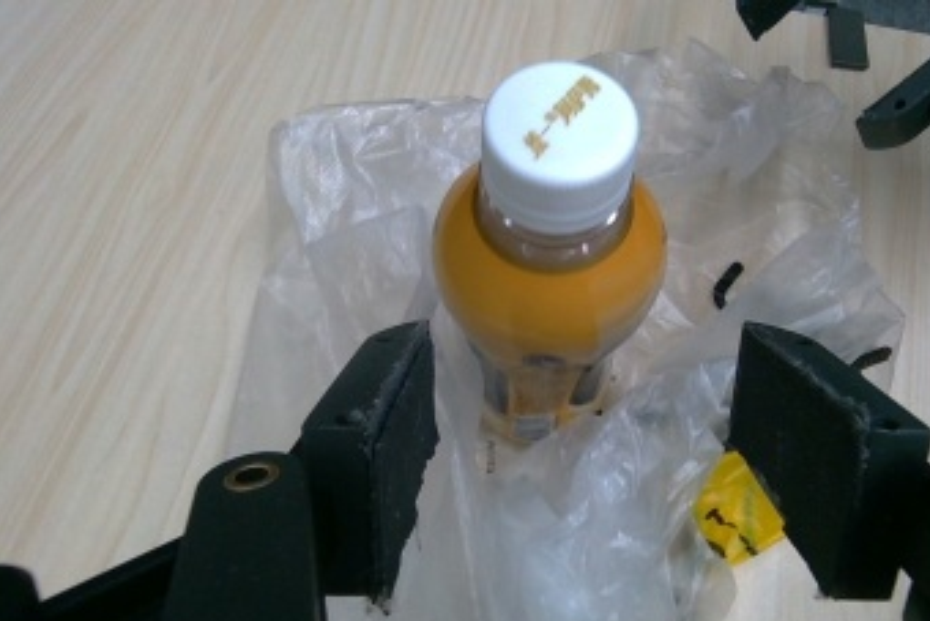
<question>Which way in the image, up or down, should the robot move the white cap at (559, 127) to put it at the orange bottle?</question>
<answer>Down.</answer>
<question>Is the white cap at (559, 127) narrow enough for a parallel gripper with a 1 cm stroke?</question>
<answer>No.</answer>
